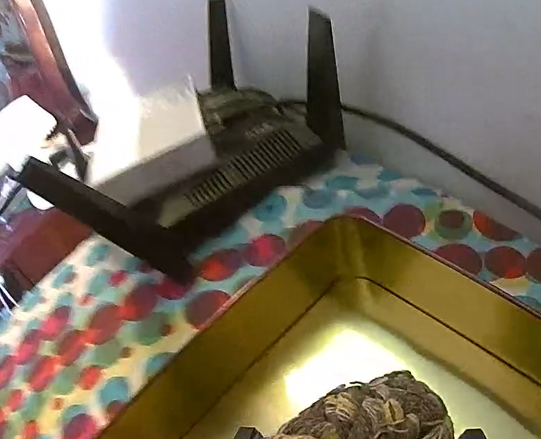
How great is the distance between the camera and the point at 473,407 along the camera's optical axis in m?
0.164

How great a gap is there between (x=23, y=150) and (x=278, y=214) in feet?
2.426

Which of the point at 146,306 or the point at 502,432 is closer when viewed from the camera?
the point at 502,432

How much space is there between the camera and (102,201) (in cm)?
22.9

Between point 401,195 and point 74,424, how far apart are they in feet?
0.833

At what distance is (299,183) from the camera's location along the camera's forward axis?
30.5 centimetres

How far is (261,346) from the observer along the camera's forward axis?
209 millimetres

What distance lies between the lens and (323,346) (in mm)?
210

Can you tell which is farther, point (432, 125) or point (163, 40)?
point (163, 40)

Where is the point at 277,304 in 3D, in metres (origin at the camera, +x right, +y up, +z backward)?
(0.003, -0.041, -0.204)

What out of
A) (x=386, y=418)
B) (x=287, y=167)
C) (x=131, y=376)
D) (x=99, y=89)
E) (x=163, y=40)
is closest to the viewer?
(x=386, y=418)

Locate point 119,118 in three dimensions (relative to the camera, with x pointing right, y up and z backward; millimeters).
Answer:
(-129, 91, -344)

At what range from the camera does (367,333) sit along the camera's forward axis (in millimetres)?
209

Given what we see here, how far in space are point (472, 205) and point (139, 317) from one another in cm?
23.0

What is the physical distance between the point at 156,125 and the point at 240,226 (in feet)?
0.329

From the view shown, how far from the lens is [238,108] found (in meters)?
0.315

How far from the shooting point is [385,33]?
25.4 centimetres
